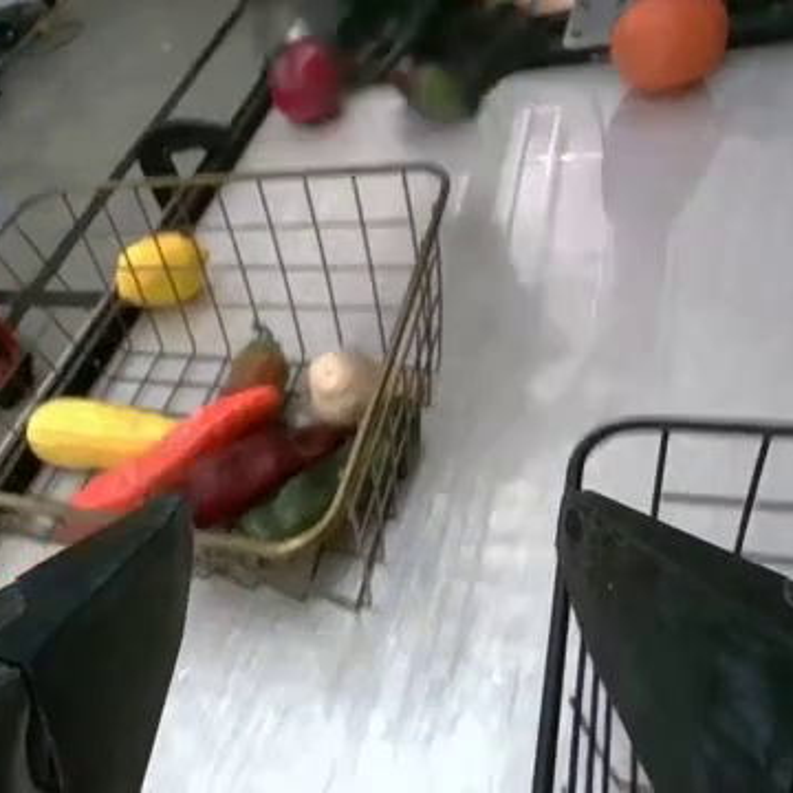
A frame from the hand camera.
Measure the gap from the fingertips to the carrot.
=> 279 millimetres
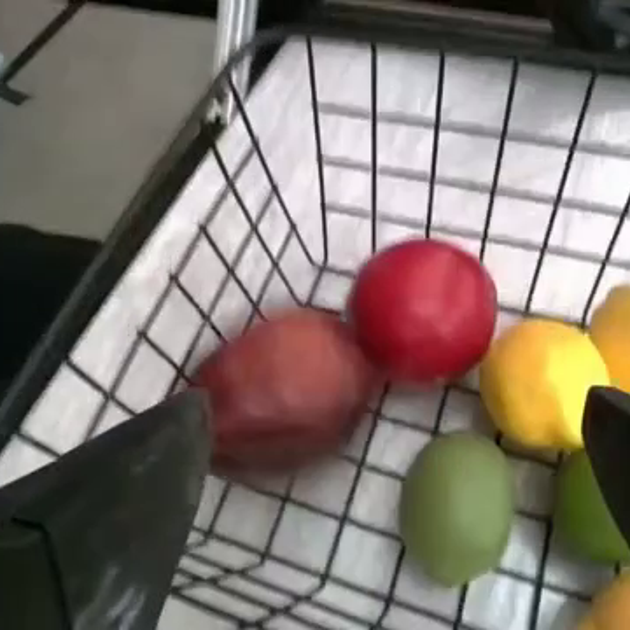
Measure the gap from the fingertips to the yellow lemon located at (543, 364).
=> 133 millimetres
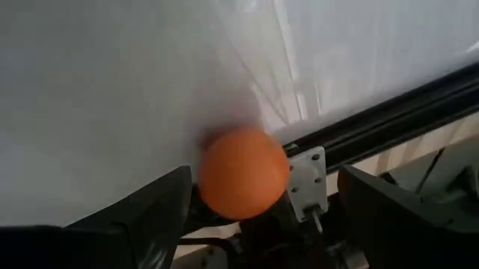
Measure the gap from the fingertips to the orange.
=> 97 millimetres
